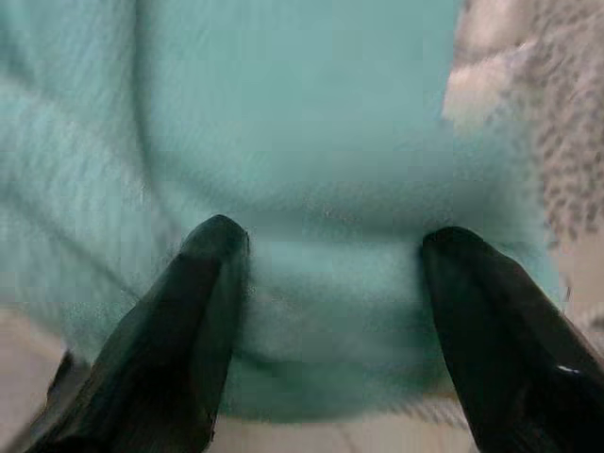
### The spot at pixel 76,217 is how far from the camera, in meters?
0.077 metres.

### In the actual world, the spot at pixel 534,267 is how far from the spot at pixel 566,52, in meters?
0.092 metres.

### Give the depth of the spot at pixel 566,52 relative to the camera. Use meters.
0.143 metres.

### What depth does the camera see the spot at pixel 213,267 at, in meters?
0.073 metres.

